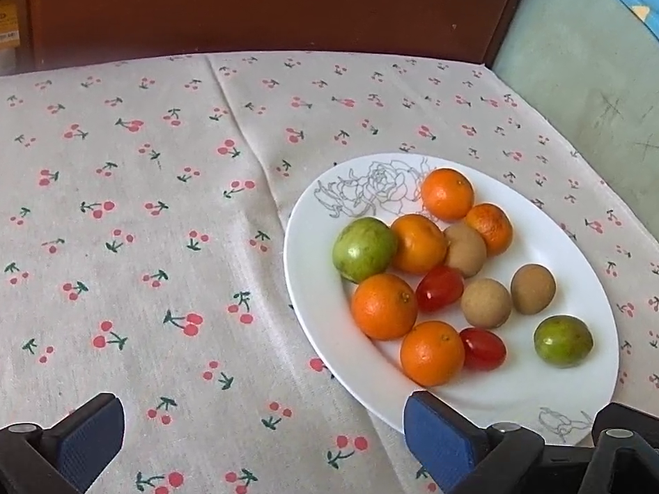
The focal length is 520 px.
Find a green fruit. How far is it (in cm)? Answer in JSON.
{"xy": [363, 250], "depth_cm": 24.2}
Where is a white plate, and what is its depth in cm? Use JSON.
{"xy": [537, 395], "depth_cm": 23.2}
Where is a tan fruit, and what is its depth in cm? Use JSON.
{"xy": [467, 253], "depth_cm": 26.1}
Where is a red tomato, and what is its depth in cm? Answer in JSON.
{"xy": [440, 288], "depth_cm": 25.0}
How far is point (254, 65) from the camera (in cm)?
37.6
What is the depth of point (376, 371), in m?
0.22
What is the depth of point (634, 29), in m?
0.31
